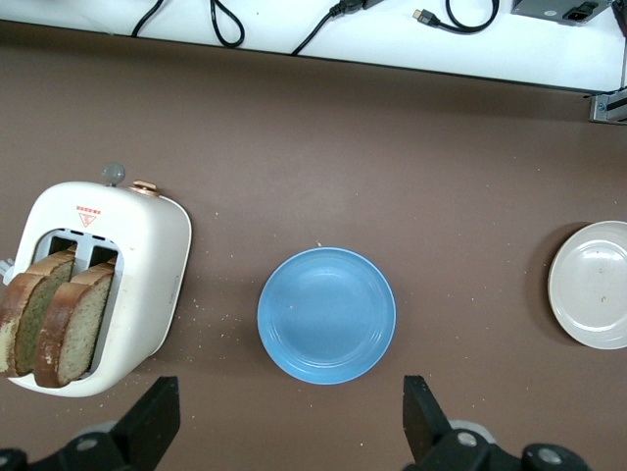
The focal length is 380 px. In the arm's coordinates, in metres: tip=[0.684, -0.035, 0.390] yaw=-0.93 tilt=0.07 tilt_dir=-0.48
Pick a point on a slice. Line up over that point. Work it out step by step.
Slice: pixel (69, 336)
Where the gripper would land: (292, 268)
Error right in the image ≈ -0.197 m
Error up in the image ≈ -0.028 m
Image right, in the arm's axes = (cos(yaw), sin(yaw)) = (cos(-0.93), sin(-0.93)) = (0.598, -0.802)
Image up, in the arm's axes = (-sin(yaw), cos(yaw)) = (0.802, 0.598)
Move = error right × image right + error up × image up = -0.197 × (0.598, -0.802) + (-0.028) × (0.802, 0.598) = (-0.140, 0.141) m
Goal = tip + move = (0.684, -0.035) + (-0.140, 0.141) = (0.544, 0.106) m
Distance to move = √((-0.140)² + 0.141²) = 0.199 m
Lined up already (within 0.02 m)? 0.199 ≥ 0.02, so no
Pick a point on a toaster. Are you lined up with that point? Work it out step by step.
Toaster: pixel (133, 225)
Where the gripper would land: (292, 268)
Error right in the image ≈ -0.161 m
Error up in the image ≈ 0.067 m
Image right, in the arm's axes = (cos(yaw), sin(yaw)) = (cos(-0.93), sin(-0.93)) = (0.598, -0.802)
Image up, in the arm's axes = (-sin(yaw), cos(yaw)) = (0.802, 0.598)
Move = error right × image right + error up × image up = -0.161 × (0.598, -0.802) + 0.067 × (0.802, 0.598) = (-0.043, 0.169) m
Goal = tip + move = (0.684, -0.035) + (-0.043, 0.169) = (0.641, 0.134) m
Distance to move = √((-0.043)² + 0.169²) = 0.174 m
Lined up (within 0.02 m)? 0.174 ≥ 0.02, so no
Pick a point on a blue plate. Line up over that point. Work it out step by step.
Blue plate: pixel (327, 309)
Where the gripper would land: (292, 268)
Error right in the image ≈ 0.051 m
Error up in the image ≈ -0.064 m
Image right, in the arm's axes = (cos(yaw), sin(yaw)) = (cos(-0.93), sin(-0.93)) = (0.598, -0.802)
Image up, in the arm's axes = (-sin(yaw), cos(yaw)) = (0.802, 0.598)
Move = error right × image right + error up × image up = 0.051 × (0.598, -0.802) + (-0.064) × (0.802, 0.598) = (-0.021, -0.079) m
Goal = tip + move = (0.684, -0.035) + (-0.021, -0.079) = (0.663, -0.114) m
Distance to move = √((-0.021)² + (-0.079)²) = 0.082 m
Lined up already (within 0.02 m)? 0.082 ≥ 0.02, so no
